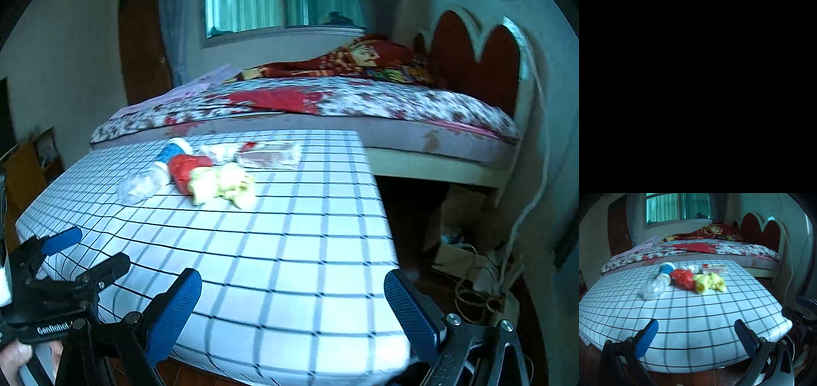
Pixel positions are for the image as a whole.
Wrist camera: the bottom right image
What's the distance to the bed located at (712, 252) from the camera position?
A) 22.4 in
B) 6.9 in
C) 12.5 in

A

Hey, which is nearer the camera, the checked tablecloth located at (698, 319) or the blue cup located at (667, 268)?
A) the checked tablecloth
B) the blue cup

A

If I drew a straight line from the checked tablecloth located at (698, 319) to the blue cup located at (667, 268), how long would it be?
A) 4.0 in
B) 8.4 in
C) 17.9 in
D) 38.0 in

B

